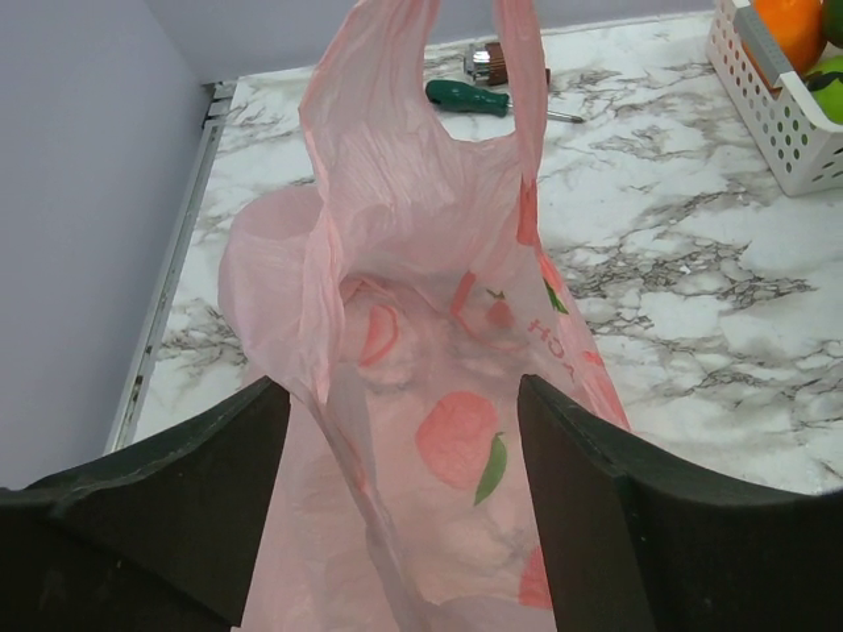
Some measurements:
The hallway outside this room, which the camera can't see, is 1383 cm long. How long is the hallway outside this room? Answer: The hallway is 1383 cm long.
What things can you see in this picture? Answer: I can see a plastic bag, a screwdriver, a brown and metallic object, a basket with produce-like items, and a marbled surface, with dark gripper fingers in front.
Where does the green-handled screwdriver @ 474,98 sit, left or right, with respect to the gripper? Answer: Right, that's it.
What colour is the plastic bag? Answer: The plastic bag is a translucent pale pink with darker pink-red and green printed shapes.
Question for the scene: gripper goes 200 mm ahead in its facing direction — is the green-handled screwdriver @ 474,98 still beyond it? (yes/no) Answer: yes
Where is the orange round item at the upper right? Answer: It is in the white perforated basket.
